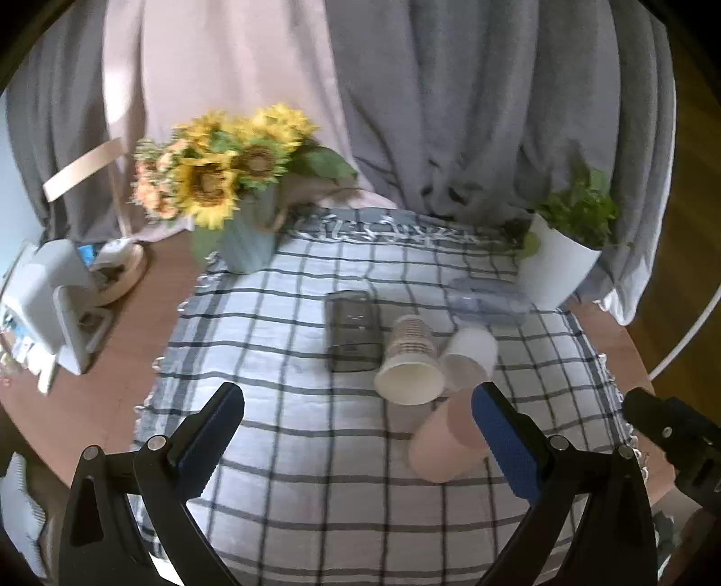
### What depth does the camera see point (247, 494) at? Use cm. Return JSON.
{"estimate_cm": 21.7}

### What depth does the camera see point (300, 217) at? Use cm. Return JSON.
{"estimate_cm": 52.0}

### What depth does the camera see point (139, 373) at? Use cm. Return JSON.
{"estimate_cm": 29.8}

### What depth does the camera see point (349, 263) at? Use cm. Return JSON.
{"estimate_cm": 48.0}

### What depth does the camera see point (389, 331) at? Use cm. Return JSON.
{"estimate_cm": 37.9}

